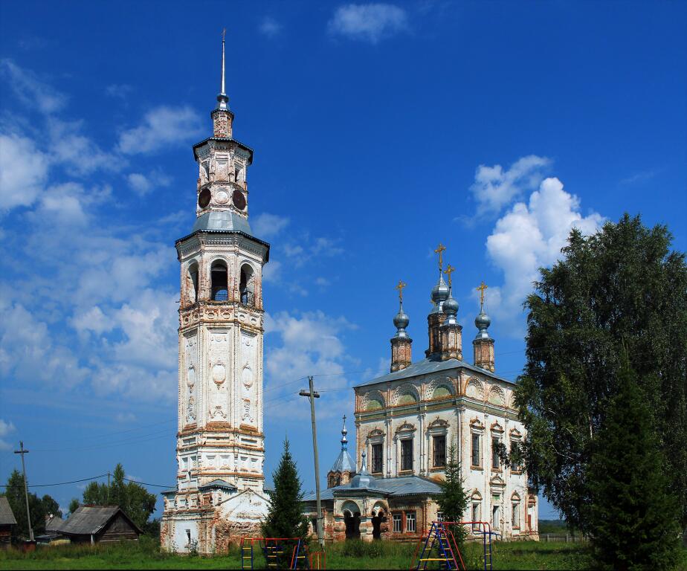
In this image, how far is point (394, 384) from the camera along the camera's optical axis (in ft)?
139

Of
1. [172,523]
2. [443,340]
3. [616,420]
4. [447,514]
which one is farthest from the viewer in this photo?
[443,340]

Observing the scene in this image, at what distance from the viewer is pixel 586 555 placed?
2078cm

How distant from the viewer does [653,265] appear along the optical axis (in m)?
28.4

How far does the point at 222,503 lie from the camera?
30.6 metres

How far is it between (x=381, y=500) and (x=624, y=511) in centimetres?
1928

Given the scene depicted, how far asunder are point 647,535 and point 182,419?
21.3 m

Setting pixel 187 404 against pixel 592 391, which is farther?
pixel 187 404

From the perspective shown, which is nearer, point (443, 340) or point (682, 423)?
point (682, 423)

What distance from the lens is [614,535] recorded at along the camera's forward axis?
18.2 metres

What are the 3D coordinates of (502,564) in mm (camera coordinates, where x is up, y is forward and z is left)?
(-9042, 23938, -5141)

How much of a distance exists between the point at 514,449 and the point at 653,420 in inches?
220

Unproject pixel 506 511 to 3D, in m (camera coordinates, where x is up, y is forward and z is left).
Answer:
(-12.19, 39.81, -8.79)

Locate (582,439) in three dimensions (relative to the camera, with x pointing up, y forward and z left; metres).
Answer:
(-5.52, 26.45, -8.55)

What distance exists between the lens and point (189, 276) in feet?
116

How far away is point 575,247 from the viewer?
30.1 meters

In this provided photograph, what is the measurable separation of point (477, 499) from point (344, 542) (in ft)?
31.4

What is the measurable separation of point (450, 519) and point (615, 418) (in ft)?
27.3

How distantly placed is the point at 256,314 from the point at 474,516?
1528cm

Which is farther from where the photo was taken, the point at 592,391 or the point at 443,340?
the point at 443,340

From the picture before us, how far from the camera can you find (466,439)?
125 feet

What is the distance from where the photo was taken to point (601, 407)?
27250 millimetres

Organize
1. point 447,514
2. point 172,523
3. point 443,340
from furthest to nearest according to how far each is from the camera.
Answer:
point 443,340 → point 172,523 → point 447,514
